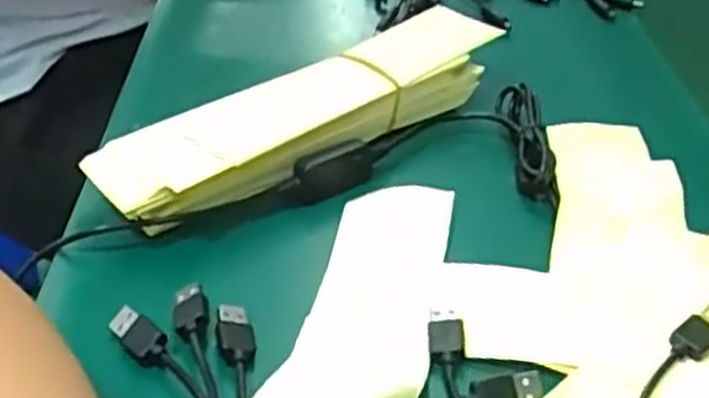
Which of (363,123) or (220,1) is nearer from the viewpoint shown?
(363,123)

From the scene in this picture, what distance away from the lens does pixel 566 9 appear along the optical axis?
64.9 cm

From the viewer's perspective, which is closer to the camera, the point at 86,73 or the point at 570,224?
the point at 570,224

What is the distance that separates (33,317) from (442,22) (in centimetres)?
33.4

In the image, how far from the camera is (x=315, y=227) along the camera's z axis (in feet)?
1.42

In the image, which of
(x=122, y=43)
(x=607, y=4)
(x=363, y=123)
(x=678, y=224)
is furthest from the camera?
(x=122, y=43)

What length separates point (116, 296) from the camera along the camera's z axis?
0.41 m

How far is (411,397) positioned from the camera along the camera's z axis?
12.71 inches

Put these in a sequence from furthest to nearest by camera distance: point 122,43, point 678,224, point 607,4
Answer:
point 122,43 → point 607,4 → point 678,224

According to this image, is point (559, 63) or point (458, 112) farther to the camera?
point (559, 63)

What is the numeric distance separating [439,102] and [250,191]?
0.421 feet

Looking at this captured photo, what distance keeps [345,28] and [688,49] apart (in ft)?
1.97

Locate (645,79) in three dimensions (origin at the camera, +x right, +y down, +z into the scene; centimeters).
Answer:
(21.3, -8.7, 64.3)

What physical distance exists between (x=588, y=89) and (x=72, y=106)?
0.46m

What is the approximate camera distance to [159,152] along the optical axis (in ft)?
1.36

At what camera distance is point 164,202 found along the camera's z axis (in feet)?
1.32

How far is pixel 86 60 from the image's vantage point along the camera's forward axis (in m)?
0.83

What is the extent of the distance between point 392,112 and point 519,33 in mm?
208

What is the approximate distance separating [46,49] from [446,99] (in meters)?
0.50

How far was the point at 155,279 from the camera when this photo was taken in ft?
1.34

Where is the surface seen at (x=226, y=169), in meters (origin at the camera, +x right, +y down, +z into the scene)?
(-0.060, -0.014, 0.409)

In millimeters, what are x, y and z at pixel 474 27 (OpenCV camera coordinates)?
(70, -100, 510)

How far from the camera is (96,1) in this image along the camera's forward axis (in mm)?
865
